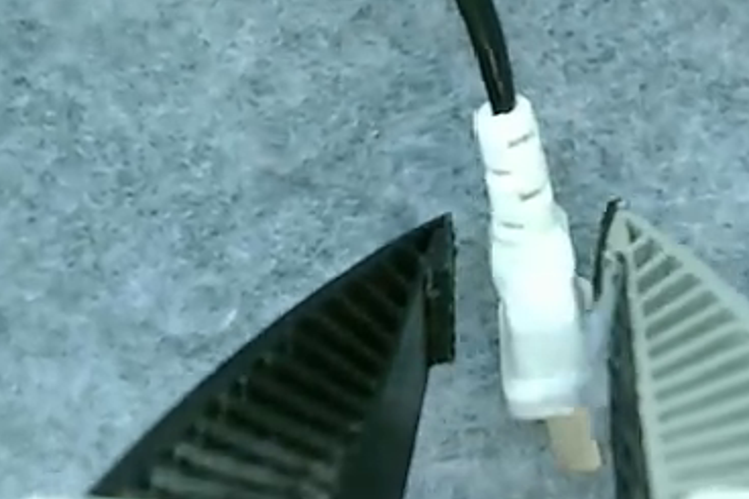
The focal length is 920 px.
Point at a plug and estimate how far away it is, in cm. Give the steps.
Position in the image: (534, 257)
Opposite edges: (497, 289), (576, 280)
Size in pixels = √((576 - 497)² + (289 - 280)²) = 80 px
Physical size ≈ 1.0 cm
Distance = focal length · physical size / size in pixels = 920 · 1.0 / 80 = 11.5 cm
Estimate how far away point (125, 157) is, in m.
0.136
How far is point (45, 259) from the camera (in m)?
0.142
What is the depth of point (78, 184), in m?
0.138
